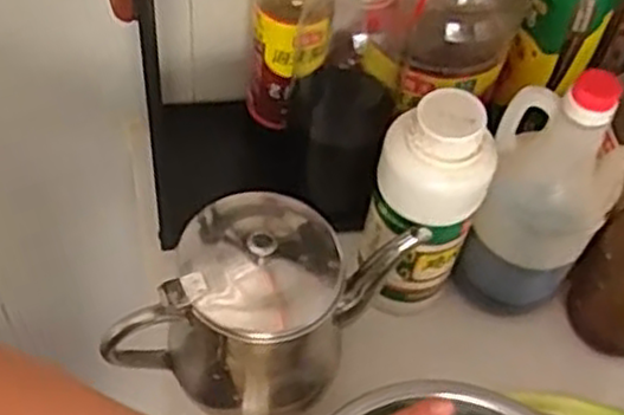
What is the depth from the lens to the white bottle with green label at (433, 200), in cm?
59.8
